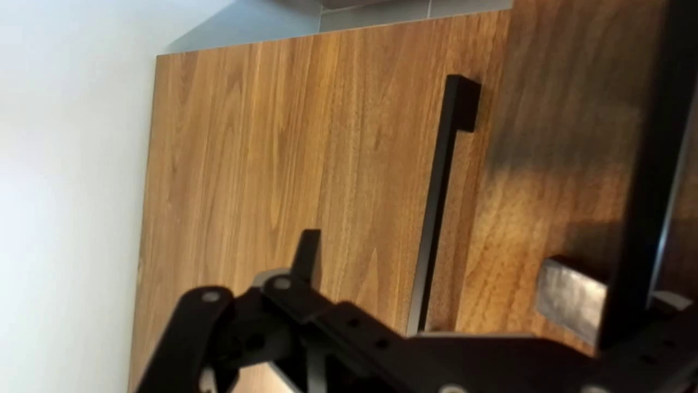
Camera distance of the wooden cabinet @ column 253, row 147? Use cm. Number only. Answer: 45.2
